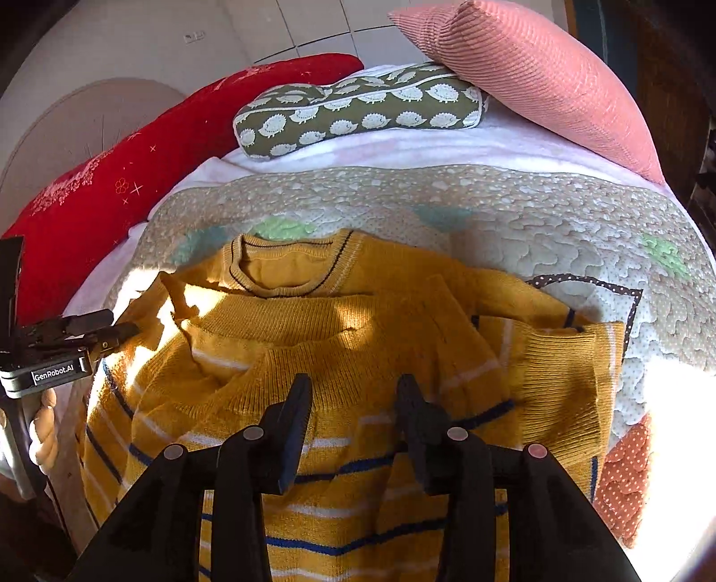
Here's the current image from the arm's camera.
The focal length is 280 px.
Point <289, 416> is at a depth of 8.8 cm.
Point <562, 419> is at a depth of 9.9 cm.
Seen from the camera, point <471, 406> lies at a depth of 11.1 cm.
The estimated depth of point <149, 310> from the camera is 20.4 cm.
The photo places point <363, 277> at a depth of 18.7 cm.
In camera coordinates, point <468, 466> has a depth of 6.0 cm.
